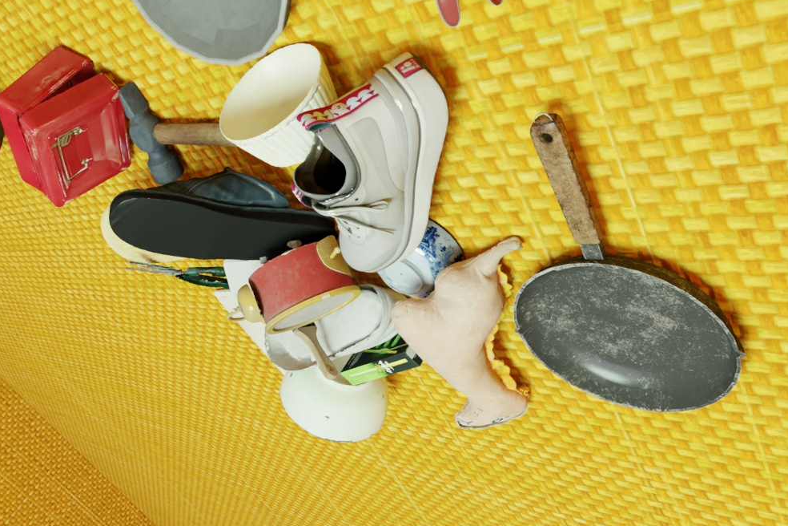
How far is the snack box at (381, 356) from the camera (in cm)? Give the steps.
Edges: (340, 374), (412, 350)
Real size across the line of sight ≈ 9.4 cm
Apparent size = √((412 - 340)² + (374 - 350)²) = 76 px
Focal length ≈ 730 px
Depth = focal length × real size / apparent size = 730 × 9.4 / 76 = 90.3 cm
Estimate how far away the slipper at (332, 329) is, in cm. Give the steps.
Edges: (271, 361), (402, 297)
Real size across the line of sight ≈ 18.8 cm
Apparent size = √((402 - 271)² + (361 - 297)²) = 146 px
Depth = focal length × real size / apparent size = 730 × 18.8 / 146 = 94.0 cm
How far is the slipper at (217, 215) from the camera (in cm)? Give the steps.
Edges: (100, 228), (334, 223)
Real size across the line of sight ≈ 26.5 cm
Apparent size = √((334 - 100)² + (228 - 223)²) = 234 px
Depth = focal length × real size / apparent size = 730 × 26.5 / 234 = 82.7 cm
